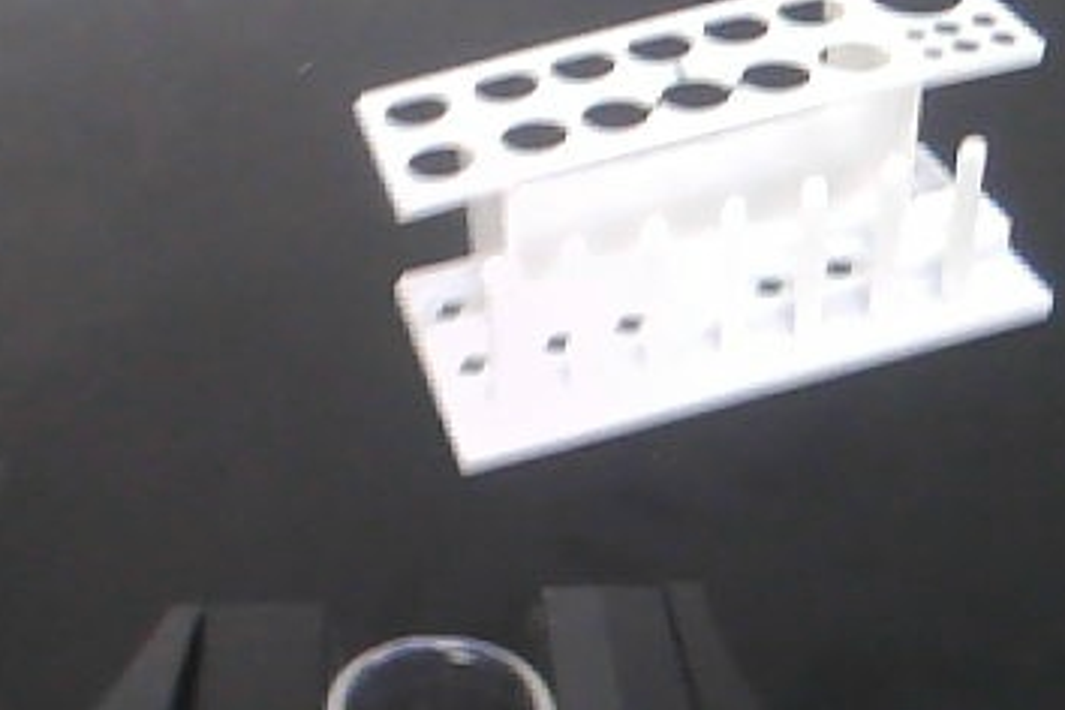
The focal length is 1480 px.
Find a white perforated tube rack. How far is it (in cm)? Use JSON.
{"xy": [717, 221], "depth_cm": 52.0}
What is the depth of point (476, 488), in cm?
50.3
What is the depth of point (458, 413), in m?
0.52
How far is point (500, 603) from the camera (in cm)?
46.5
